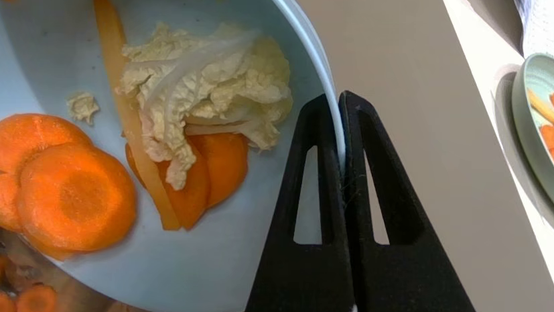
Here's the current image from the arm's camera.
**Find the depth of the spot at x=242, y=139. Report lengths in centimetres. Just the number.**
16.0

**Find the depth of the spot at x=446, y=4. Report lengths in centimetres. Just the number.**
39.6

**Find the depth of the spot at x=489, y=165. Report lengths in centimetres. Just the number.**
35.9

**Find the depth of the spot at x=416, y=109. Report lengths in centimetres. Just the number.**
43.0

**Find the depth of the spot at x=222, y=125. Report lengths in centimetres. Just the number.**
15.2

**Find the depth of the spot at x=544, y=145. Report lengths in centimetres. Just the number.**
32.3

